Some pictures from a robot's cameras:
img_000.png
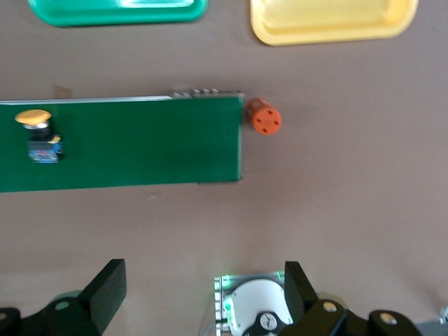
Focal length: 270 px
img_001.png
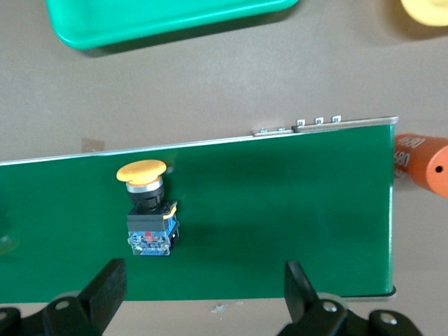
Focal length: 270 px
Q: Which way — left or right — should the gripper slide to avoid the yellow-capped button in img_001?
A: Right
